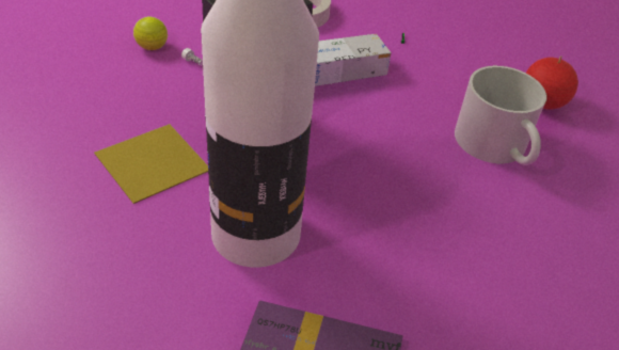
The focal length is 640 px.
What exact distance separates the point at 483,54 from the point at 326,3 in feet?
0.80

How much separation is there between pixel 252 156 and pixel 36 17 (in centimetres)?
53.2

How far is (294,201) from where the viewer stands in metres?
0.58

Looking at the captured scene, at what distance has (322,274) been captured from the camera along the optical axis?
2.027 feet

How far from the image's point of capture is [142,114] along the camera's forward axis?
767 millimetres

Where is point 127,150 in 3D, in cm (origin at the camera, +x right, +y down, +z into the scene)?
(-19.8, -2.6, 71.8)

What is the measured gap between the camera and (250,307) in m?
0.59

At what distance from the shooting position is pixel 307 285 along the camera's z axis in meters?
0.61

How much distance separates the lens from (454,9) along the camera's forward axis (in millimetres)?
1009

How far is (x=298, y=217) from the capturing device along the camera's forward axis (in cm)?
60.5

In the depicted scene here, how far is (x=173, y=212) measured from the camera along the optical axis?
26.04 inches

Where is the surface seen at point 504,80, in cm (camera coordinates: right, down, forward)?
(23.8, -11.6, 77.1)

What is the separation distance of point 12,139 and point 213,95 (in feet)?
1.10

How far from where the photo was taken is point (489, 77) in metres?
0.77

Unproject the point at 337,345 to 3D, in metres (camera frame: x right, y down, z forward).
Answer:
(0.024, 0.146, 0.551)
